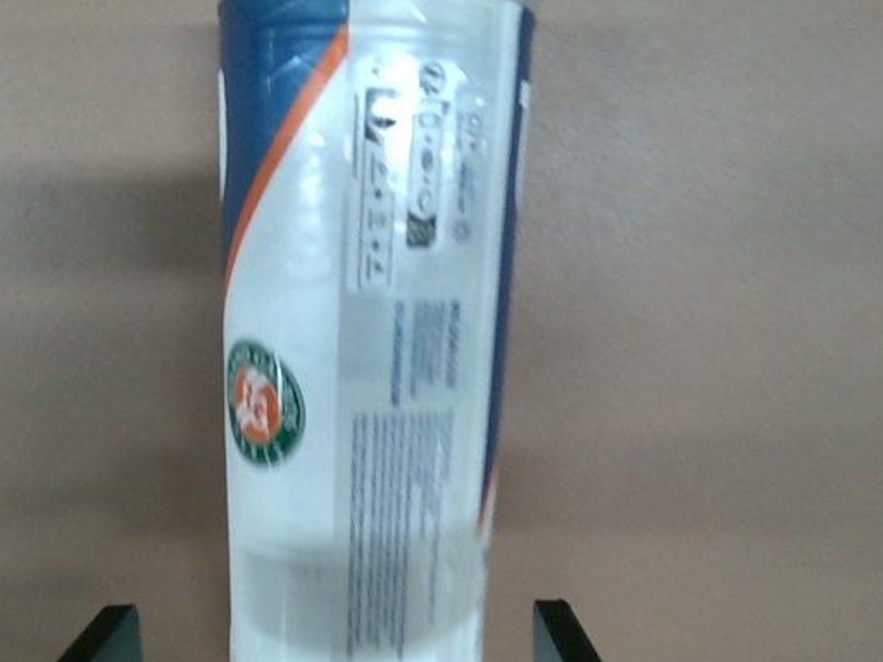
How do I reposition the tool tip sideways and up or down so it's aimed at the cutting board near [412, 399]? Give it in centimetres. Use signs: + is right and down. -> no cutting board visible
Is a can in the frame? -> yes
